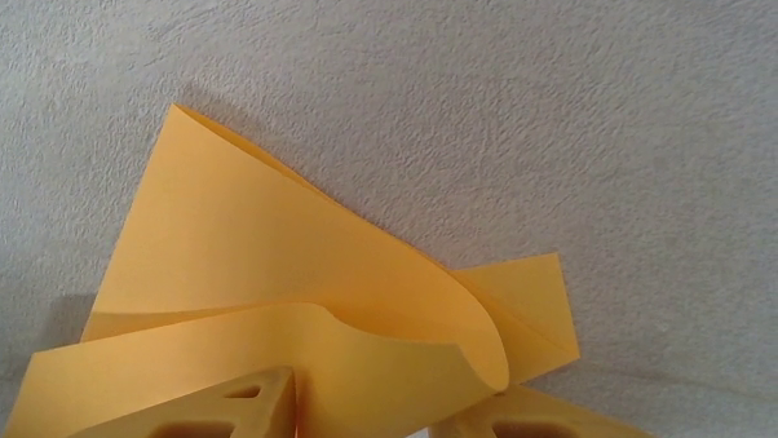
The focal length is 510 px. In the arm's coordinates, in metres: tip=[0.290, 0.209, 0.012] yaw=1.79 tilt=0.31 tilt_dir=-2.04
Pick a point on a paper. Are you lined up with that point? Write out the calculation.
Paper: pixel (247, 246)
Going straight down, the gripper lands at: (365, 388)
Error right in the image ≈ -0.021 m
Error up in the image ≈ 0.026 m
Image right, in the arm's axes = (cos(yaw), sin(yaw)) = (cos(1.79), sin(1.79)) = (-0.217, 0.976)
Image up, in the arm's axes = (-sin(yaw), cos(yaw)) = (-0.976, -0.217)
Move = error right × image right + error up × image up = -0.021 × (-0.217, 0.976) + 0.026 × (-0.976, -0.217) = (-0.021, -0.026) m
New position = tip + move = (0.290, 0.209) + (-0.021, -0.026) = (0.269, 0.183) m
Distance to move = √((-0.021)² + (-0.026)²) = 0.033 m
Lined up (within 0.02 m)? 0.033 ≥ 0.02, so no
